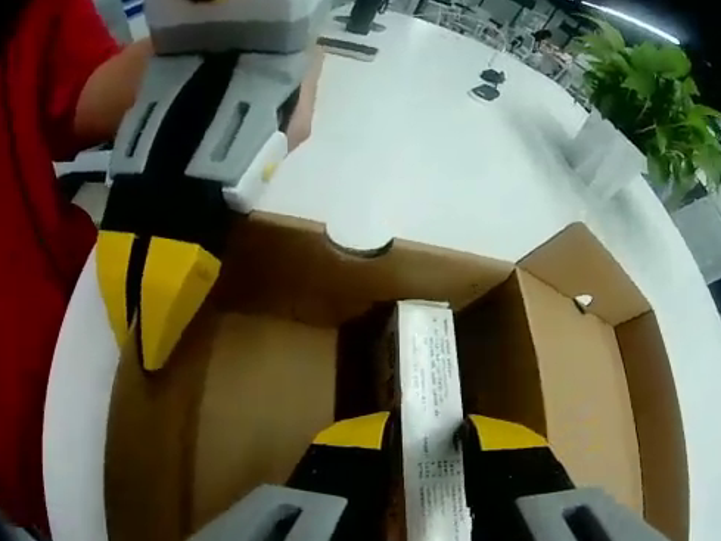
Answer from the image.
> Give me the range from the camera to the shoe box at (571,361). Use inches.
around 4.8 inches
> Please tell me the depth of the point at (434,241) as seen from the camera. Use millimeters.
around 262 millimeters
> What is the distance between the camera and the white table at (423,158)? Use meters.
around 0.333 meters
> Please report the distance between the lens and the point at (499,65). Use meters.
around 0.853 meters
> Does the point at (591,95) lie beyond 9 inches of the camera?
yes
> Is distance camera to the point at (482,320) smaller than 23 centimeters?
yes
